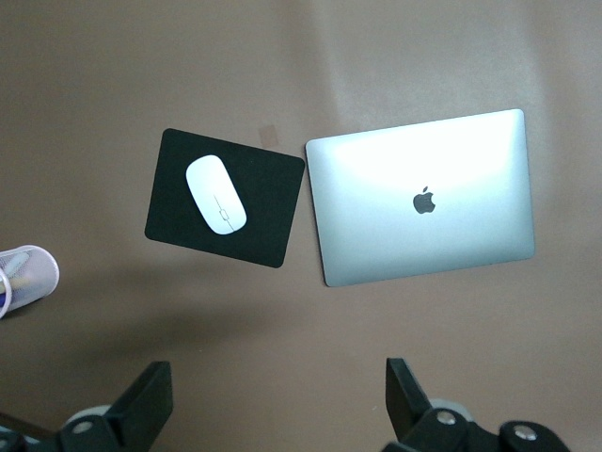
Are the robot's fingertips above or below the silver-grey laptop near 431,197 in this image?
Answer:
Below.
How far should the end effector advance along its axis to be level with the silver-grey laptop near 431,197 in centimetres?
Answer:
35.4 cm.
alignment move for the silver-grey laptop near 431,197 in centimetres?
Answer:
18.8 cm right / 7.7 cm up.
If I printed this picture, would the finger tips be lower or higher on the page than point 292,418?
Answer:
Higher.
